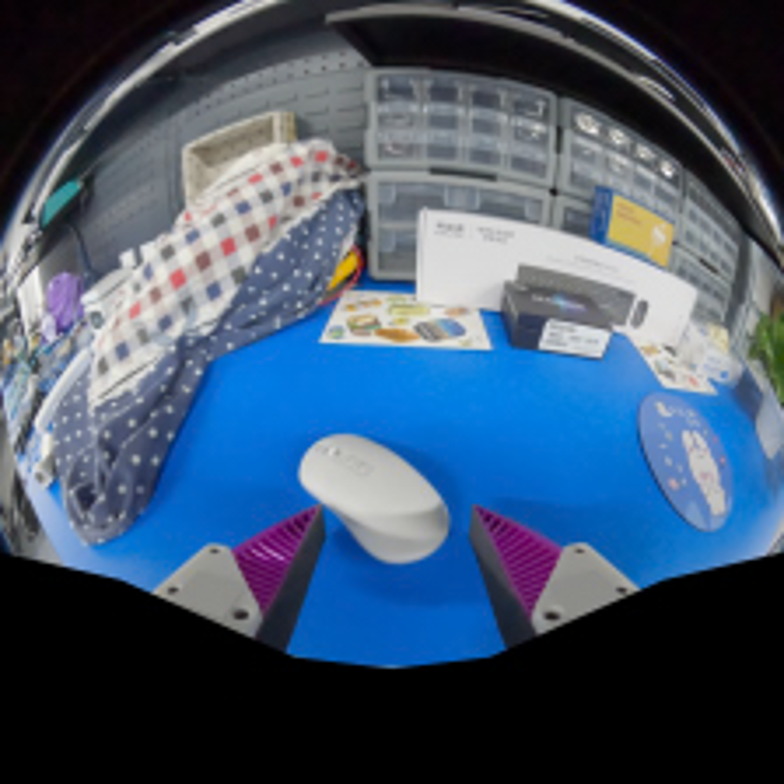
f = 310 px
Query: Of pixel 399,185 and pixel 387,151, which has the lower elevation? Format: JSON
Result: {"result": "pixel 399,185"}
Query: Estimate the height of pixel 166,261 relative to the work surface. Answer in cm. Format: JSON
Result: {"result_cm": 14.1}
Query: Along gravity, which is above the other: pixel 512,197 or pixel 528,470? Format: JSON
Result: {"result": "pixel 512,197"}
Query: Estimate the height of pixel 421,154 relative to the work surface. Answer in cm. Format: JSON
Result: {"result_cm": 22.3}
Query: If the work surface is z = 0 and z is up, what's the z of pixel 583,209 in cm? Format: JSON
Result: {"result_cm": 18.3}
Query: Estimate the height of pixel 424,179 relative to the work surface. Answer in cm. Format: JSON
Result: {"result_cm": 18.3}
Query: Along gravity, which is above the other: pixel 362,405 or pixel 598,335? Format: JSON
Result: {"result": "pixel 598,335"}
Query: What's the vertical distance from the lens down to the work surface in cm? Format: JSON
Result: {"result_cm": 20.6}
